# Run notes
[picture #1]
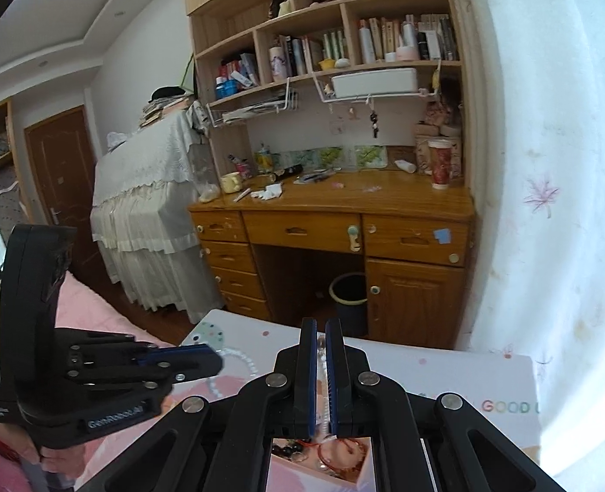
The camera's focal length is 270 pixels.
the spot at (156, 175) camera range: 1.3m
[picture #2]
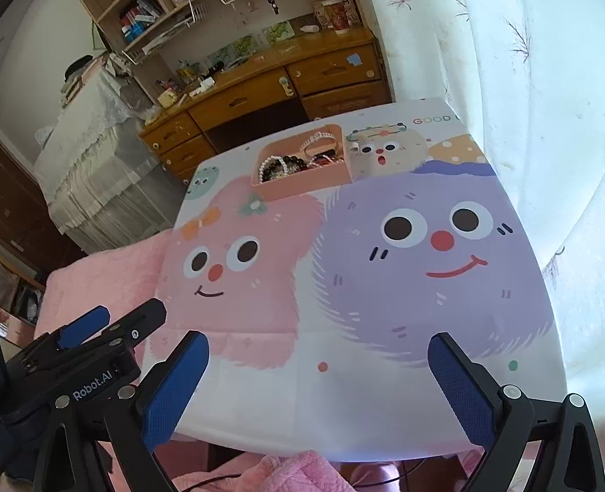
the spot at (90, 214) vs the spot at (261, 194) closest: the spot at (261, 194)
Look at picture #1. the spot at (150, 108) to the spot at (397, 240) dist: 1.6m
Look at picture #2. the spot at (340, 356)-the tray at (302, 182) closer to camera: the spot at (340, 356)
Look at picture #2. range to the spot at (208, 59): 1.3m
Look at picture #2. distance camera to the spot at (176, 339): 0.4m
